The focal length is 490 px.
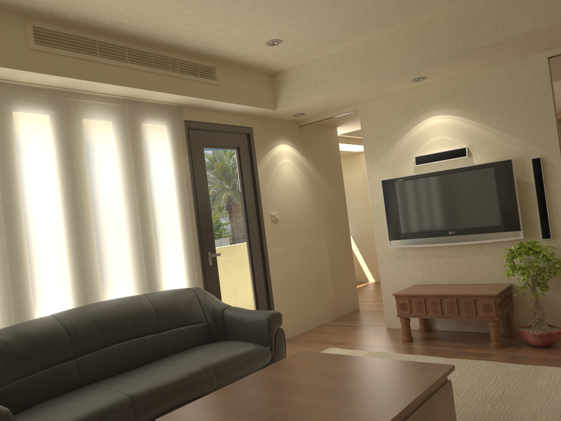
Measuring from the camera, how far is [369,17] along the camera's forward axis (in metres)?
4.15

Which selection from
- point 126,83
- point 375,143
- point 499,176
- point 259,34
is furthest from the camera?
point 375,143

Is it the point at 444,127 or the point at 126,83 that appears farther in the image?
the point at 444,127

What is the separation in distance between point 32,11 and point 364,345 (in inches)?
162

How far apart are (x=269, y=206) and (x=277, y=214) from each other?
0.15m

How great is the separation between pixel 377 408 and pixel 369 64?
3409 millimetres

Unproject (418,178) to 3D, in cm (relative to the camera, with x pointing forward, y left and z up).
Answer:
(513, -146, 33)

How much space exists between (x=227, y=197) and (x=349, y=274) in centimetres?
245

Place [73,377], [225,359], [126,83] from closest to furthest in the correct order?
[73,377]
[225,359]
[126,83]

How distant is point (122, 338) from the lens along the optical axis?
11.6 ft

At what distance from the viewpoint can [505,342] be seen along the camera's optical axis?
4.48m

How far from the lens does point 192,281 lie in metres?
4.62

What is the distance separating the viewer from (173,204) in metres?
4.54

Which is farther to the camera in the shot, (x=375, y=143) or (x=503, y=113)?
(x=375, y=143)

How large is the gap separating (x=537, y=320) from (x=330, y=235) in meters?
2.83

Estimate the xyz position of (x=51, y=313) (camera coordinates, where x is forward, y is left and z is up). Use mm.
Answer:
(3573, 1686, -759)

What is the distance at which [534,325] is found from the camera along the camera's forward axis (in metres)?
4.29

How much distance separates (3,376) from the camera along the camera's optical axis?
2.90 metres

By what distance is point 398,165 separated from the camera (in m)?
5.39

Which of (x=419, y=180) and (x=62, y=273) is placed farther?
(x=419, y=180)

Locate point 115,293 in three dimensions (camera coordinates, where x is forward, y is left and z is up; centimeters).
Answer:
(399, 135, -68)

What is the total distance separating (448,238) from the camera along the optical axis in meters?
4.97

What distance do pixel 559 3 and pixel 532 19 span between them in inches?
7.9
